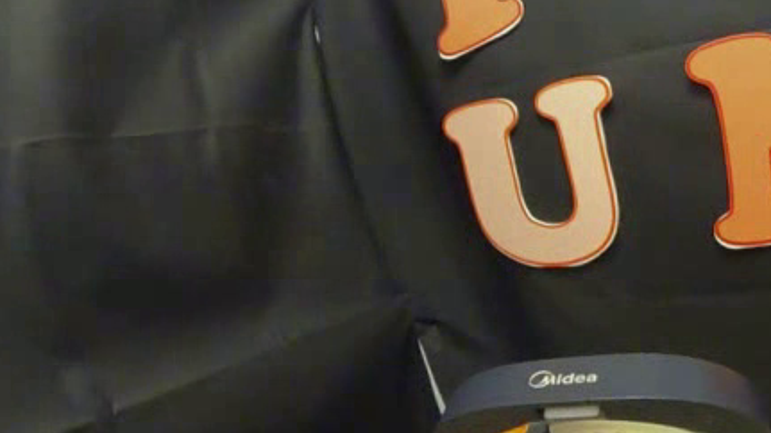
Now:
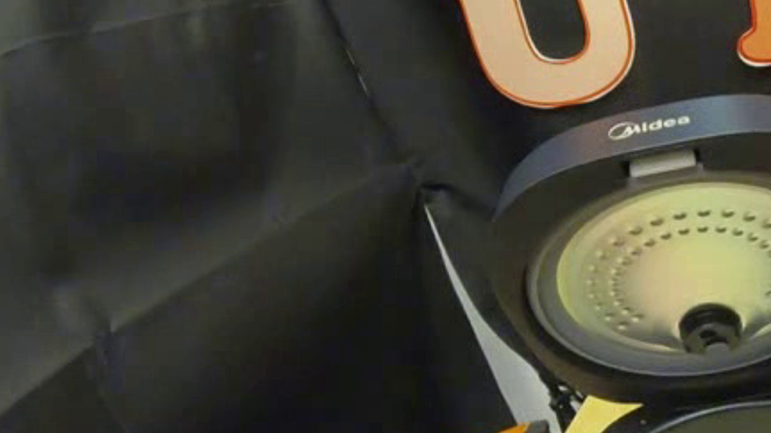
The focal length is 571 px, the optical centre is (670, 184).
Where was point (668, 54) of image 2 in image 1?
[651, 227]
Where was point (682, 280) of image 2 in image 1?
out of view
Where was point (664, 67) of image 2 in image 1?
[647, 239]
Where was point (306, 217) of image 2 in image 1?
[302, 338]
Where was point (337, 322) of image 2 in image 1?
out of view
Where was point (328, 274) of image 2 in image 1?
[318, 392]
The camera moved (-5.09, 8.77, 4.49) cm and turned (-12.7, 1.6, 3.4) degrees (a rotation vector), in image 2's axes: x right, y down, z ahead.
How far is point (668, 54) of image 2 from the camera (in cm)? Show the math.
In image 1: (651, 227)
Lens distortion: too large to triangulate
Depth: about 76.0 cm
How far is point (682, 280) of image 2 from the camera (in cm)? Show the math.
In image 1: out of view, so can't triangulate
Depth: about 34.8 cm
